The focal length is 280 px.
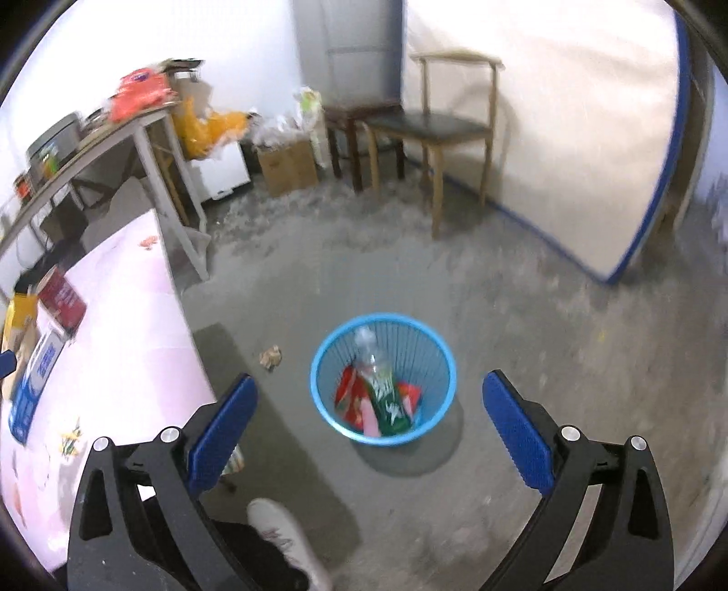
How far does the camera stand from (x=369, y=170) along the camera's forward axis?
58.77 inches

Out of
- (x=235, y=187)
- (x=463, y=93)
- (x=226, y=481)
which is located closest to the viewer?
(x=226, y=481)

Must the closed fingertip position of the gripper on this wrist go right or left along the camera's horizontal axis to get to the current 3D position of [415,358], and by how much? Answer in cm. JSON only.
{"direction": "right", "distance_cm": 9.3}

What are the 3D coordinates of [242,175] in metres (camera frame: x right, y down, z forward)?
(-0.772, -0.744, 1.446)

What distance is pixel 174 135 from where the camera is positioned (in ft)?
3.053

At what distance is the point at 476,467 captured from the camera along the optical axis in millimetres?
502

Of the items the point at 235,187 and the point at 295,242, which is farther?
the point at 235,187

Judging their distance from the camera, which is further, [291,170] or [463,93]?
[291,170]

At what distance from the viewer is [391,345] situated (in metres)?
0.580

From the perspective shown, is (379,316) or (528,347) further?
(528,347)

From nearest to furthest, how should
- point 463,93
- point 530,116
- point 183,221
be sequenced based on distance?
1. point 530,116
2. point 463,93
3. point 183,221

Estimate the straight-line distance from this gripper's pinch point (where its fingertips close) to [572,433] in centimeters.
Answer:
9.1

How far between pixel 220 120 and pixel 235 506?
188.5 centimetres

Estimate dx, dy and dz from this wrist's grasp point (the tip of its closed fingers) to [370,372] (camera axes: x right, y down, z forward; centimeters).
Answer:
(-0.2, 9.8, 37.8)

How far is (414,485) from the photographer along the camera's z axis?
0.492 metres

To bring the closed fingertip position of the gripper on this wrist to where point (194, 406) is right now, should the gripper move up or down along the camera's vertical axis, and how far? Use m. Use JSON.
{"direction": "down", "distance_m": 0.065}

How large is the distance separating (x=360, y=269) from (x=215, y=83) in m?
1.824

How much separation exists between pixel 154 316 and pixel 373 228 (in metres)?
0.940

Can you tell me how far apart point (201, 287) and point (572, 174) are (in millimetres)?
1483

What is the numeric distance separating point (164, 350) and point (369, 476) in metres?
0.480

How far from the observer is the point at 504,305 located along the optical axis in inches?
31.40

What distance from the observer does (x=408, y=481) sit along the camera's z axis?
499mm

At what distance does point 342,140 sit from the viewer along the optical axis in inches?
54.82

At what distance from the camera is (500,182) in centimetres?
107.8

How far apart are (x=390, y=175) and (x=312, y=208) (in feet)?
1.641

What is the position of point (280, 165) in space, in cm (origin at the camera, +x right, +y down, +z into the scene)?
(-47.1, -69.8, 128.9)

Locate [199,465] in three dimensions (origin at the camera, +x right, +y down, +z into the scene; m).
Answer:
(-0.048, 0.047, 0.058)
